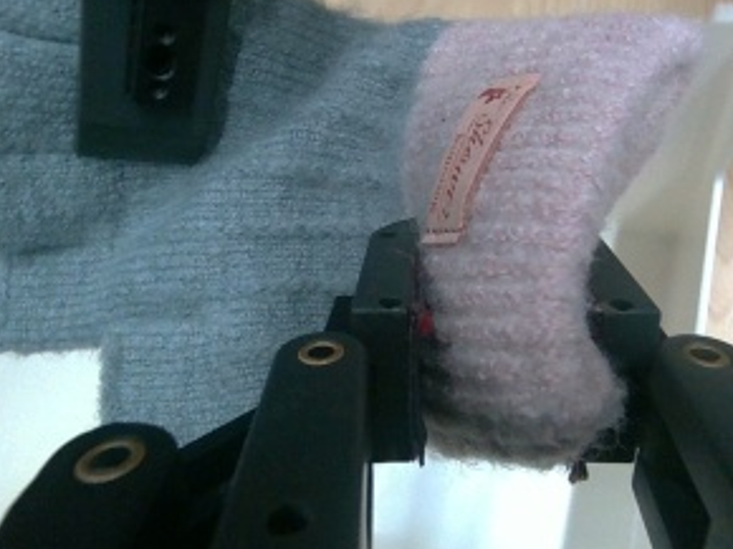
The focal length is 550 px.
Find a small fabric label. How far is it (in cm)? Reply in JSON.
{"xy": [476, 158], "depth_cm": 9.2}
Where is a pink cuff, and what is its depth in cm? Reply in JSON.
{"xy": [527, 261], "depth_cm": 8.2}
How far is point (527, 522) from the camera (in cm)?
23.7
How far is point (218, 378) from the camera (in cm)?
10.9
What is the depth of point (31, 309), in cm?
11.3
